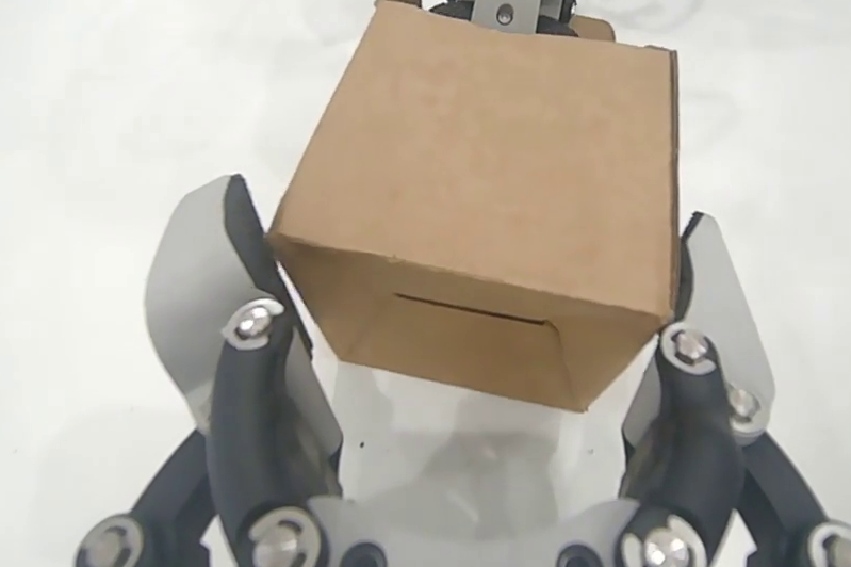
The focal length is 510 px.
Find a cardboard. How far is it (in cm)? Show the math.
Pixel: (477, 223)
Edges: (303, 156), (675, 235)
Size in pixels = √((675 − 303)² + (235 − 156)²) = 380 px
Physical size ≈ 7.5 cm
Depth = focal length × physical size / size in pixels = 510 × 7.5 / 380 = 10.1 cm
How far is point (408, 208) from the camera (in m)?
0.10
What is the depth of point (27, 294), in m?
0.17
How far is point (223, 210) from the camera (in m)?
0.10
